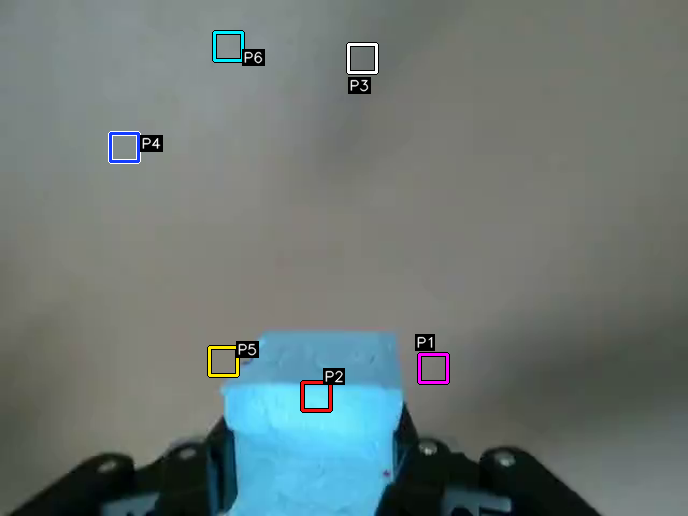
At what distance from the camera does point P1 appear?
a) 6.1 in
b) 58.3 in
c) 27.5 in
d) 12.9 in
d)
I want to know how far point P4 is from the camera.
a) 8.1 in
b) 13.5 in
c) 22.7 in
b)
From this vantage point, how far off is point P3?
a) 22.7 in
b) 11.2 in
b)
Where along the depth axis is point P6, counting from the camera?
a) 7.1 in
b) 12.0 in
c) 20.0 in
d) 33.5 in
b)
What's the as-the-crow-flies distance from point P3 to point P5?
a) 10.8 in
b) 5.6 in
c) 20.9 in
a)
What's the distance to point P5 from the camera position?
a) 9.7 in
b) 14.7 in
b)
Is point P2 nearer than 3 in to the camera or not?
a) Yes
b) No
b)
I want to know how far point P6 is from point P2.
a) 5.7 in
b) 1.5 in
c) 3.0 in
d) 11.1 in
d)
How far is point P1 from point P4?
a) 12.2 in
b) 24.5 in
a)
